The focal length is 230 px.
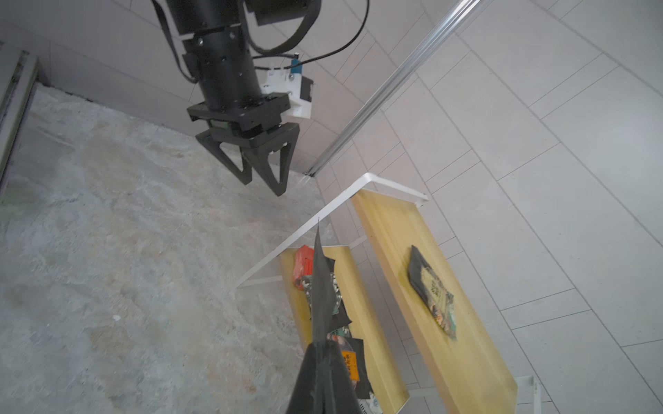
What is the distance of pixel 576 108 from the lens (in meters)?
0.454

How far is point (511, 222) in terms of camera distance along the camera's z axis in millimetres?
504

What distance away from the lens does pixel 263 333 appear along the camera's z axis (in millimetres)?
477

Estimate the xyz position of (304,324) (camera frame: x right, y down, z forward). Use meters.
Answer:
(-0.026, 0.147, 0.351)

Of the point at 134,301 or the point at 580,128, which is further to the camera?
the point at 580,128

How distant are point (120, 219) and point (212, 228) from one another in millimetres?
159

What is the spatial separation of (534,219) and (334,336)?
46.7 centimetres

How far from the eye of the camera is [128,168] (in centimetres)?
47.2

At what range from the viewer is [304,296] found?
1.238ft

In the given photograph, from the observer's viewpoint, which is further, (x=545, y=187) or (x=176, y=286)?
(x=545, y=187)

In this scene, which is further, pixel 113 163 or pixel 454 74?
pixel 454 74

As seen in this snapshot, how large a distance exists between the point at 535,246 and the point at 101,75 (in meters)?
0.992

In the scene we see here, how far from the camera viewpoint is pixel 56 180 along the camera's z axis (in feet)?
1.256

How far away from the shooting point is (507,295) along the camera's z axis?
49.7 centimetres

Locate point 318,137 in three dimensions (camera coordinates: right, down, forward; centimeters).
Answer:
(-0.9, -28.0, 85.4)

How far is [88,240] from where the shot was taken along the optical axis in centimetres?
36.9

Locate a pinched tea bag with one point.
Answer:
(321, 294)

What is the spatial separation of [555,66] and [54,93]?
1009 mm
